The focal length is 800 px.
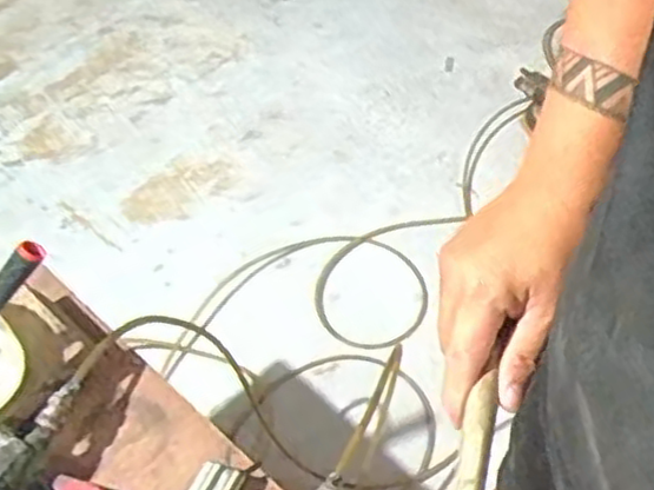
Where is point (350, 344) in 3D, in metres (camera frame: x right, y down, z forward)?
(0.046, 0.174, 1.409)

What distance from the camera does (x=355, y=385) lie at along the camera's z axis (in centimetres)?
135.5

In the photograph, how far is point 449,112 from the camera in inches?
66.14

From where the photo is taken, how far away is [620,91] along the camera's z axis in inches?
16.65

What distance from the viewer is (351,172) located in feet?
5.389

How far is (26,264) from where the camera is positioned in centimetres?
73.7

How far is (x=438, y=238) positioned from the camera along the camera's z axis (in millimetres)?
1529

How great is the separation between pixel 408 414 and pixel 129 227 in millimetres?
649

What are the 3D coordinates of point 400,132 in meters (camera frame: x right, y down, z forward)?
(0.158, -0.226, 1.680)

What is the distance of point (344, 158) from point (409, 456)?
658 mm

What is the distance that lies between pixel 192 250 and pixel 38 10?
2.499ft

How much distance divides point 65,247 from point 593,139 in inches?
51.41

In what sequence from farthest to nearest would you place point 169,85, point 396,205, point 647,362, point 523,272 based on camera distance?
point 169,85 → point 396,205 → point 523,272 → point 647,362

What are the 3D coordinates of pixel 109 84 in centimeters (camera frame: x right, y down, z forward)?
(-42.6, -32.0, 184.0)

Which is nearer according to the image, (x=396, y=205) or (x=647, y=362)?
(x=647, y=362)

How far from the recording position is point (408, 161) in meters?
1.639

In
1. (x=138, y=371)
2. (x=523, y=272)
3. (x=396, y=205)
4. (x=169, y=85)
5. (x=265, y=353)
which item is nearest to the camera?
(x=523, y=272)

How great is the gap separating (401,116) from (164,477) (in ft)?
3.522

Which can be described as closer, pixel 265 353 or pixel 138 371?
pixel 138 371

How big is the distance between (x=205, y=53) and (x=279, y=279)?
60.3cm

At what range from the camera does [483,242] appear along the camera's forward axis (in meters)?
0.452

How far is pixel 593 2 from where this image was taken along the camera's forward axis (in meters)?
0.423

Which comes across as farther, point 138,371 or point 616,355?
point 138,371
